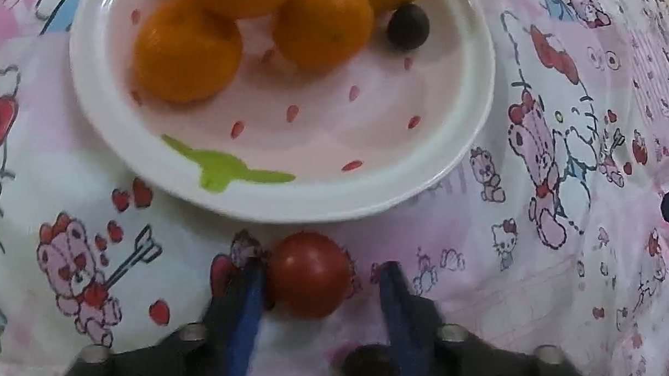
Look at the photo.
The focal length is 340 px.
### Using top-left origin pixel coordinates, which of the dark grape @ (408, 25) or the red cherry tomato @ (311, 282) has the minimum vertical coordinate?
The dark grape.

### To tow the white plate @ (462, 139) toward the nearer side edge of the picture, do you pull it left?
No.

